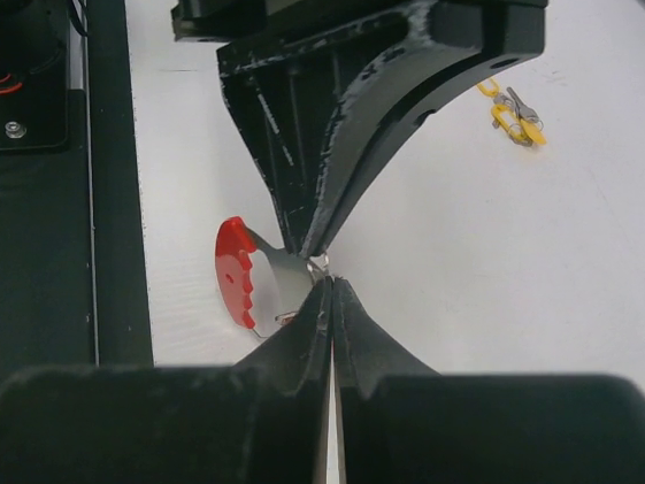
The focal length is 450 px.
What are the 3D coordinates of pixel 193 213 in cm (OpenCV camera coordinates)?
(-10.2, -2.3, 36.0)

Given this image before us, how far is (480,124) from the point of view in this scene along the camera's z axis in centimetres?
46.1

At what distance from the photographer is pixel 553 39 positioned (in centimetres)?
55.1

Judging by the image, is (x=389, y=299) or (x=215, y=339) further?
(x=389, y=299)

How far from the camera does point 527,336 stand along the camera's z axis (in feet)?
1.20

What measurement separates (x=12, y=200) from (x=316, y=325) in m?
0.33

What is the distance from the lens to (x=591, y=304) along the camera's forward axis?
390mm

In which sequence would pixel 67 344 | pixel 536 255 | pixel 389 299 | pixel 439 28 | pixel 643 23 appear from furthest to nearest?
pixel 643 23
pixel 536 255
pixel 389 299
pixel 67 344
pixel 439 28

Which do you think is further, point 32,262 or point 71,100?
point 71,100

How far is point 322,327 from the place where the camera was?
0.10m

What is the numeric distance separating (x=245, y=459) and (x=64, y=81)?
1.422ft

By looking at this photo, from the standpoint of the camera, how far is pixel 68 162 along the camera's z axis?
1.164 ft

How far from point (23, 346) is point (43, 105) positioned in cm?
19.5

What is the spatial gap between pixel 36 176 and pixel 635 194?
559 mm

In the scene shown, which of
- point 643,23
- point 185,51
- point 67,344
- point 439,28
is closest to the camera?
point 439,28

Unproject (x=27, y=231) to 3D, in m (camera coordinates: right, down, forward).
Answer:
(-0.212, -0.007, 0.325)

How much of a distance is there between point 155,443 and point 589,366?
16.38 inches

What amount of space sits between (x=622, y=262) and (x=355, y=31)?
0.42 meters

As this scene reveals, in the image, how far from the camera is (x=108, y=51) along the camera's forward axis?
416 millimetres

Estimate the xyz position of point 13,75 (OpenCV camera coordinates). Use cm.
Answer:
(-25.3, -13.6, 37.0)

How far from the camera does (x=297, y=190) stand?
0.17 metres

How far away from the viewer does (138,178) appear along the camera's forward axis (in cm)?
36.4

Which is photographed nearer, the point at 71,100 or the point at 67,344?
the point at 67,344
